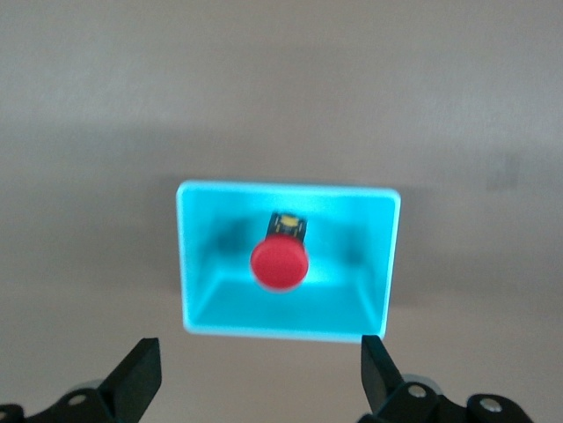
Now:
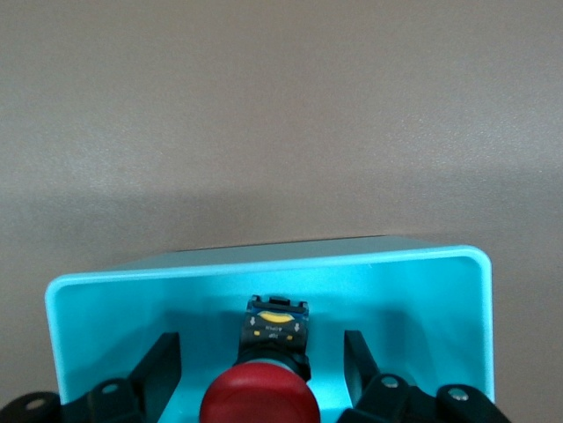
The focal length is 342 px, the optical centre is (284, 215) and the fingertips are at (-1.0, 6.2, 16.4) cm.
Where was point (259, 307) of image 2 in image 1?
[278, 216]
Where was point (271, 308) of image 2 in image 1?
[287, 215]
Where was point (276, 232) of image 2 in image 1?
[290, 172]
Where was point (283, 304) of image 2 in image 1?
[291, 217]
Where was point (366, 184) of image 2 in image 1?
[348, 147]
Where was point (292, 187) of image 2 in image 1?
[302, 143]
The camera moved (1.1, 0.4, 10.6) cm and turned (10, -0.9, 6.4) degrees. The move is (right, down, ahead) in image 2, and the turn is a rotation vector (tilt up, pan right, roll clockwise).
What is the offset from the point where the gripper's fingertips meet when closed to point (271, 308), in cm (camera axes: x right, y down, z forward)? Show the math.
In image 1: (287, 215)
Lens distortion: small
Without the rotation = (287, 215) rotated by (-10, 0.9, -6.4) degrees = (296, 275)
Shift in y = 275 - 308 = -33 px
Pixels from centre = 275 - 215 = 60 px
Depth = (focal length * move down - pixels from centre * move ahead) / shift = (342 * 0.4 - 60 * 10.6) / (-33) = (136.8 - 636) / (-33) = -499.2 / (-33) = 15.1 cm
Right of the camera = (x - centre x) * depth / focal length = (271 - 284) * 15.1 / 342 = -0.6 cm
Down from the camera = (y - centre y) * depth / focal length = (308 - 215) * 15.1 / 342 = 4.1 cm
From the fingertips = (right, down, depth) - fingertips = (-0.6, 4.1, 15.1) - (-1.0, 6.2, 16.4) = (0.4, -2.1, -1.3) cm
Is that point where the fingertips would close? no
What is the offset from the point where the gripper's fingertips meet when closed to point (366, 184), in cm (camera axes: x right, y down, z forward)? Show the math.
In image 1: (348, 147)
Lens distortion: small
Without the rotation = (348, 147) rotated by (-10, 0.9, -6.4) degrees = (348, 200)
Shift in x = 348 - 366 = -18 px
Pixels from centre = 348 - 284 = 64 px
Depth = (focal length * move right - pixels from centre * move ahead) / shift = (342 * 1.1 - 64 * 10.6) / (-18) = (376.2 - 678.4) / (-18) = -302.2 / (-18) = 16.8 cm
Right of the camera = (x - centre x) * depth / focal length = (366 - 284) * 16.8 / 342 = 4.0 cm
Down from the camera = (y - centre y) * depth / focal length = (184 - 215) * 16.8 / 342 = -1.5 cm
From the fingertips = (right, down, depth) - fingertips = (4.0, -1.5, 16.8) - (-1.0, 6.2, 16.4) = (5.0, -7.7, 0.4) cm
Is that point where the fingertips would close? no
